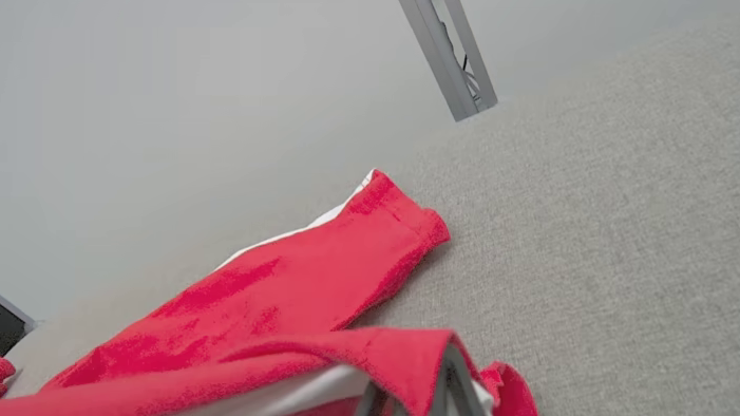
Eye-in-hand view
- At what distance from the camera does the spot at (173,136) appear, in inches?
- 33.3 in, roughly.
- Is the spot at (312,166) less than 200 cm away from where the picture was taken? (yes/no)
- yes
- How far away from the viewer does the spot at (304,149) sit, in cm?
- About 83.2 cm.
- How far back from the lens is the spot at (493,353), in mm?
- I'd estimate 230 mm.
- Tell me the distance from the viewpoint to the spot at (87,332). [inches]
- 20.4 in, roughly.
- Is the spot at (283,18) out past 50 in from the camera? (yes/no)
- no
